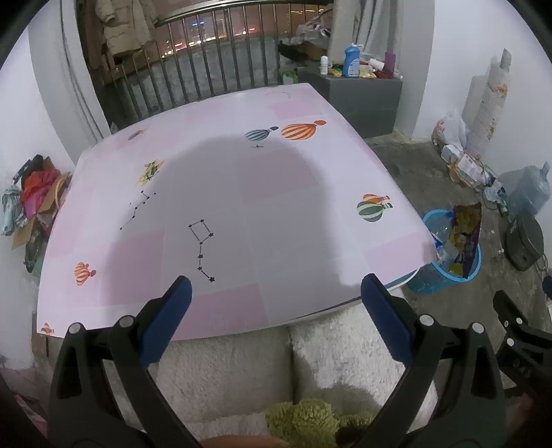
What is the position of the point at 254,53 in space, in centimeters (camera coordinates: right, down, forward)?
(-24.2, -180.8, 176.1)

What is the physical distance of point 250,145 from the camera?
330 millimetres

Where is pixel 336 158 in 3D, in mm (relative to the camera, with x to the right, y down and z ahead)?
(88, -92, 297)

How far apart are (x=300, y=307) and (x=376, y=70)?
1322mm

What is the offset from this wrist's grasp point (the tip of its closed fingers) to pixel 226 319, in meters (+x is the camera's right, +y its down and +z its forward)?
(-0.045, 0.053, 0.039)

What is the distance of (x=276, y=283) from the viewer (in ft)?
0.62

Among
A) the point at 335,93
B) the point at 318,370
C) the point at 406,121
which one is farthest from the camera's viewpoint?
the point at 406,121

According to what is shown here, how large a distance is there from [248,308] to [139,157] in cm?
37.3

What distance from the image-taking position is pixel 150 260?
0.21 metres

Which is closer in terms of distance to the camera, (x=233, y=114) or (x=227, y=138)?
(x=227, y=138)

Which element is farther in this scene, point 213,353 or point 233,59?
point 233,59

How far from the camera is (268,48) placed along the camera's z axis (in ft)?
5.72

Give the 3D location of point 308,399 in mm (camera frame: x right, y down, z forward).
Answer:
(31, 175, 150)

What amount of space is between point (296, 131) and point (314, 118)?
0.220 feet

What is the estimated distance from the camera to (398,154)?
1095 millimetres

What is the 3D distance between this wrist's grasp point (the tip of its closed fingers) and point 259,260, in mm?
76

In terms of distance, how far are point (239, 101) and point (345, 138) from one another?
0.29 meters

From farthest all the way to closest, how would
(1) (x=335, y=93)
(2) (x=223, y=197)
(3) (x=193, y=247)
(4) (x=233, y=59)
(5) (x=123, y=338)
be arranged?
(4) (x=233, y=59), (1) (x=335, y=93), (2) (x=223, y=197), (3) (x=193, y=247), (5) (x=123, y=338)

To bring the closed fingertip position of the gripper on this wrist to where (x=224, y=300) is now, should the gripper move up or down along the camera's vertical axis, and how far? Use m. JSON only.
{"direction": "down", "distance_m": 0.039}

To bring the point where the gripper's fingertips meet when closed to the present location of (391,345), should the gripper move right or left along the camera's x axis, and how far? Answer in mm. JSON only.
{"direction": "right", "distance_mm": 48}

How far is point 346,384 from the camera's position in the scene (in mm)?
147

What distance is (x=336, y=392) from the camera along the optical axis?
14.5 cm

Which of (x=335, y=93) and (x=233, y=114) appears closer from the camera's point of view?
(x=233, y=114)

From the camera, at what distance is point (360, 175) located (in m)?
0.27

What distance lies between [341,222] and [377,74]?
3.875 feet

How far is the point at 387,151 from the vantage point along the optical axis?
111.4cm

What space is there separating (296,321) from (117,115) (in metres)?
2.68
